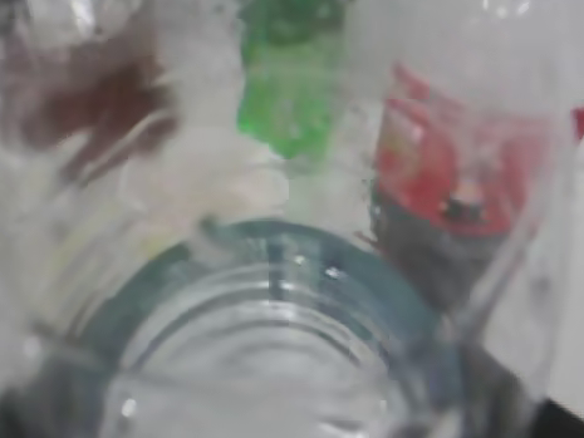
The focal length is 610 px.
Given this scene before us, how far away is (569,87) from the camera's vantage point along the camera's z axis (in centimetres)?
36.4

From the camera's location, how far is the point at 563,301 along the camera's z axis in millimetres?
294

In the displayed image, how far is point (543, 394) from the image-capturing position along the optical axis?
9.97 inches

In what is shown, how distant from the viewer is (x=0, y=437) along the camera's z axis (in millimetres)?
74

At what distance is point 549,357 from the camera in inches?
10.56
